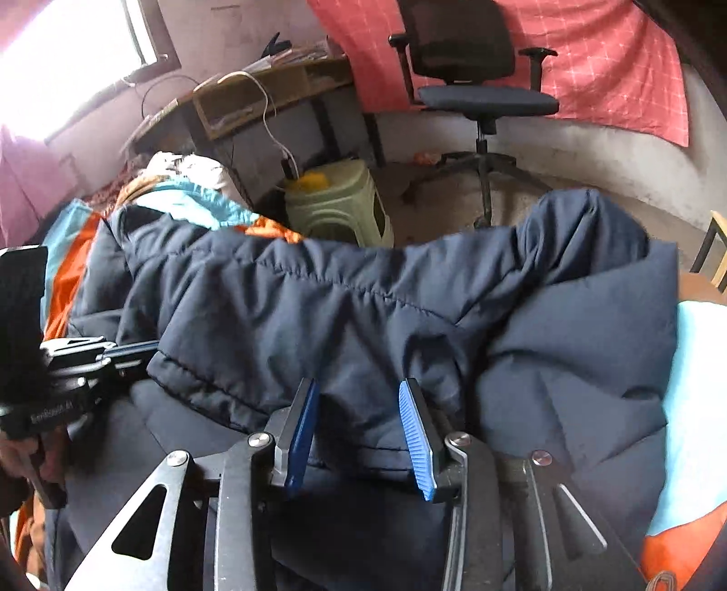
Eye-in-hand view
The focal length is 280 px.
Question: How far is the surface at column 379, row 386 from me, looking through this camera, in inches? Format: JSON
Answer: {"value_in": 4.9}

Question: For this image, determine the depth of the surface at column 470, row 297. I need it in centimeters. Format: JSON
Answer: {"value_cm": 12.9}

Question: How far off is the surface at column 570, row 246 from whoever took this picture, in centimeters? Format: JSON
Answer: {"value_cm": 11.4}

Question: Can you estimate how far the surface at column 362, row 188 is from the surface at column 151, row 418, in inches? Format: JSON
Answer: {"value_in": 26.9}

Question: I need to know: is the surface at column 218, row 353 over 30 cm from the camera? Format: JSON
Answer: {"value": false}

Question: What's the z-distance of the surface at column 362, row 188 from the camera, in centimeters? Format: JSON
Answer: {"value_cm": 67.2}

